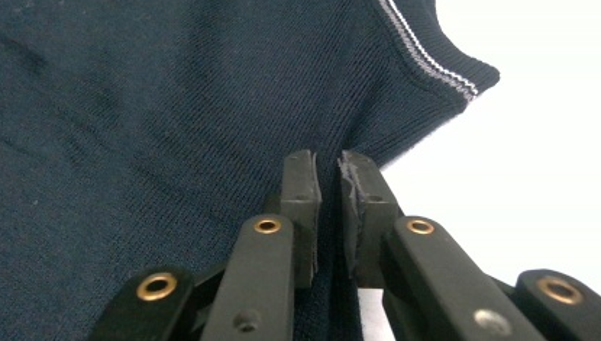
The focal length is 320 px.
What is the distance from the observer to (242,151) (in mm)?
124

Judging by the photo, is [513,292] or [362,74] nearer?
[513,292]

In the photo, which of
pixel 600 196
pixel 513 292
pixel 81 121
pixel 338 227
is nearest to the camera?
pixel 513 292

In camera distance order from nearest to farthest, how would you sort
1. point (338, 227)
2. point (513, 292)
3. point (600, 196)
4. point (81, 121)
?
1. point (513, 292)
2. point (338, 227)
3. point (600, 196)
4. point (81, 121)

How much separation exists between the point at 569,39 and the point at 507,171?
0.10 meters

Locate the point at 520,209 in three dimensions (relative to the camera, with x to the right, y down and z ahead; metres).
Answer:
(0.085, 0.015, 0.121)

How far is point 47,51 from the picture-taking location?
0.556 feet

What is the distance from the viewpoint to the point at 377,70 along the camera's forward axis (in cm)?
13.3

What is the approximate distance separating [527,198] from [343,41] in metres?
0.10

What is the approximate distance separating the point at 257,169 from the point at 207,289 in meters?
0.06

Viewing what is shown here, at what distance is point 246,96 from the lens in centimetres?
13.9

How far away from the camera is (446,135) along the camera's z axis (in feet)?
0.40

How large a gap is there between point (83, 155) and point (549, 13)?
0.25m

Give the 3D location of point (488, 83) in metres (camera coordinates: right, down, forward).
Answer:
(0.078, -0.036, 0.130)

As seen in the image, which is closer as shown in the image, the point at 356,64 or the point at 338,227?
the point at 338,227

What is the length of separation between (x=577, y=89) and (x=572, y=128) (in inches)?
0.98

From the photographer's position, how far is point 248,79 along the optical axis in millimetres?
145

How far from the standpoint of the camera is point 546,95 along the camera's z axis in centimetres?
14.6

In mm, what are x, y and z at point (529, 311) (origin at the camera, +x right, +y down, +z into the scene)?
(41, 25, 57)

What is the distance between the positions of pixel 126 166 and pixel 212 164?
39 millimetres

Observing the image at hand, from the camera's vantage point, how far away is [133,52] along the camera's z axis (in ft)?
0.53

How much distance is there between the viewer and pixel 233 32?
6.45 inches
